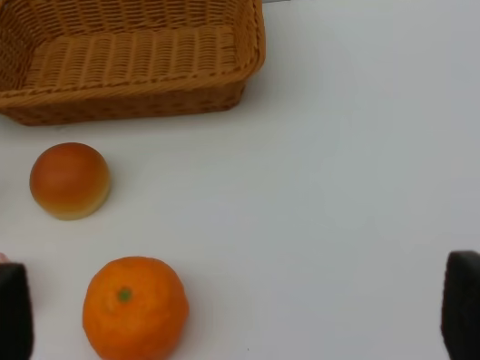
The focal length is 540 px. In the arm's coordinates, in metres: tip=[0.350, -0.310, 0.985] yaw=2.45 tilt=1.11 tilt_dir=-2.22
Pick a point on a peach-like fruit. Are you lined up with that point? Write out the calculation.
Peach-like fruit: pixel (70, 180)
Spot straight below the gripper: below the image
Error right in the image ≈ -0.146 m
Error up in the image ≈ 0.218 m
Image right, in the arm's axes = (cos(yaw), sin(yaw)) = (cos(2.45), sin(2.45)) = (-0.770, 0.638)
Image up, in the arm's axes = (-sin(yaw), cos(yaw)) = (-0.638, -0.770)
Move = error right × image right + error up × image up = -0.146 × (-0.770, 0.638) + 0.218 × (-0.638, -0.770) = (-0.027, -0.261) m
Goal = tip + move = (0.350, -0.310) + (-0.027, -0.261) = (0.323, -0.571) m
Distance to move = √((-0.027)² + (-0.261)²) = 0.262 m
Lined up (within 0.02 m)? 0.262 ≥ 0.02, so no
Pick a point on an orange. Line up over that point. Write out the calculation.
Orange: pixel (134, 307)
Spot straight below the gripper: below the image
Error right in the image ≈ -0.078 m
Error up in the image ≈ 0.099 m
Image right, in the arm's axes = (cos(yaw), sin(yaw)) = (cos(2.45), sin(2.45)) = (-0.770, 0.638)
Image up, in the arm's axes = (-sin(yaw), cos(yaw)) = (-0.638, -0.770)
Move = error right × image right + error up × image up = -0.078 × (-0.770, 0.638) + 0.099 × (-0.638, -0.770) = (-0.003, -0.126) m
Goal = tip + move = (0.350, -0.310) + (-0.003, -0.126) = (0.347, -0.436) m
Distance to move = √((-0.003)² + (-0.126)²) = 0.126 m
Lined up before moving (within 0.02 m)? 0.126 ≥ 0.02, so no
